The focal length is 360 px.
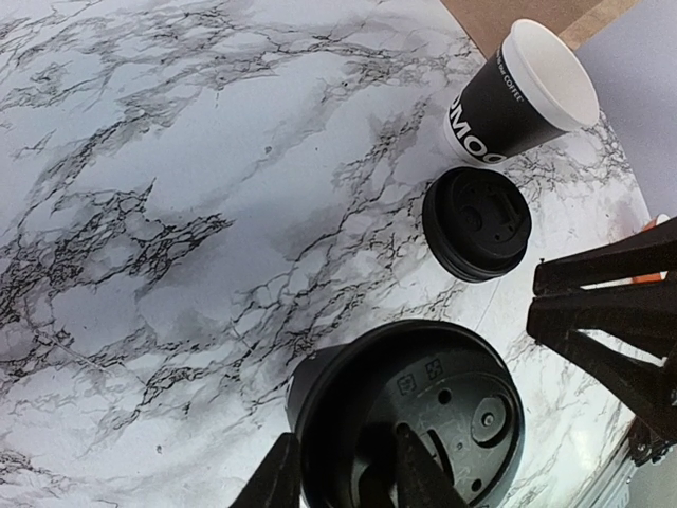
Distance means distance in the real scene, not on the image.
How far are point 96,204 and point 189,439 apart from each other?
0.499ft

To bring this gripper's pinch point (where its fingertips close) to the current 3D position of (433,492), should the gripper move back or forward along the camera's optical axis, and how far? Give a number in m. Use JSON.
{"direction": "back", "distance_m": 0.031}

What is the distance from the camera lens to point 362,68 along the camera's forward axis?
0.268 meters

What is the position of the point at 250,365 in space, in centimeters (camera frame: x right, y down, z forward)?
(-5.5, 6.1, 19.8)

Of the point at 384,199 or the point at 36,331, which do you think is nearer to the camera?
the point at 36,331

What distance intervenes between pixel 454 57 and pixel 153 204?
308 mm

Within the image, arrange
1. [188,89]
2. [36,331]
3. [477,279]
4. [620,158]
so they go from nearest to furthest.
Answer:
[36,331], [188,89], [477,279], [620,158]

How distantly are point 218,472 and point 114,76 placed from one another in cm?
27.4

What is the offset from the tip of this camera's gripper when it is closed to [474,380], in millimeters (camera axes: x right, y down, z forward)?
(40, -16, 10)

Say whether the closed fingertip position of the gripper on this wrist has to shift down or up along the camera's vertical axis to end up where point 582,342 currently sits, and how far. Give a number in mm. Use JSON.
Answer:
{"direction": "up", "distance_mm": 25}

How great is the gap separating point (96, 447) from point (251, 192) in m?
0.186

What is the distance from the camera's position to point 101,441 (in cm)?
15.7

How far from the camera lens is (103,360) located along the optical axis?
0.553 ft

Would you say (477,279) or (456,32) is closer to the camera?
(477,279)

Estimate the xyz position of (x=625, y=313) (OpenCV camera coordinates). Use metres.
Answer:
(0.083, 0.016, 0.083)

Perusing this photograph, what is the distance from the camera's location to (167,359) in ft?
0.598

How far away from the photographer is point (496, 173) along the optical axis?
0.831ft

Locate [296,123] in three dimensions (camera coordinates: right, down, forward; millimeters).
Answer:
(-34, -97, 238)

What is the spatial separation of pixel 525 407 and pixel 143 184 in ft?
1.091

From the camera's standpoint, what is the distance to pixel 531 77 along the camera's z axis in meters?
0.179

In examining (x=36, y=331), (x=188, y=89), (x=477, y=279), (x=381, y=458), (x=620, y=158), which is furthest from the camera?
(x=620, y=158)

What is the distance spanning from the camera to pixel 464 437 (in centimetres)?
10.0

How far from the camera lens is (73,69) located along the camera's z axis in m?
0.187

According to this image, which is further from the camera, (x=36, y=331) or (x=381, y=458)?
(x=36, y=331)

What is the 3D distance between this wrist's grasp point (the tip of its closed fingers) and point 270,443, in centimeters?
12.2

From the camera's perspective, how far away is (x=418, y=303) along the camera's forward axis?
242mm

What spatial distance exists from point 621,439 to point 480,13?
520 mm
